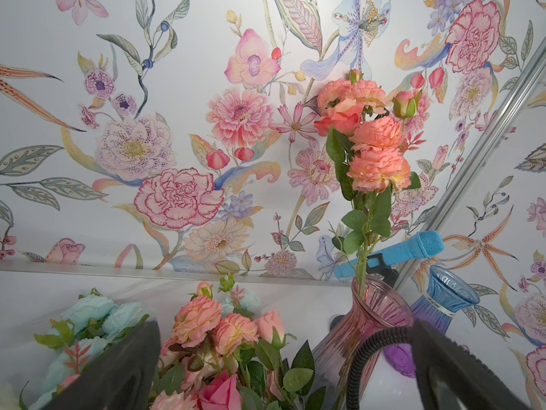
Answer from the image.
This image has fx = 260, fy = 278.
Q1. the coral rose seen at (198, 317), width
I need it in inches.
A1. 1.8

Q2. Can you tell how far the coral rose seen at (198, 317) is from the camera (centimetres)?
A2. 33.9

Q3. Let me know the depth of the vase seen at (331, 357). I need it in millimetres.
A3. 397

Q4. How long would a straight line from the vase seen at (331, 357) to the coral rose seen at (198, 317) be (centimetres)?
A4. 21.1

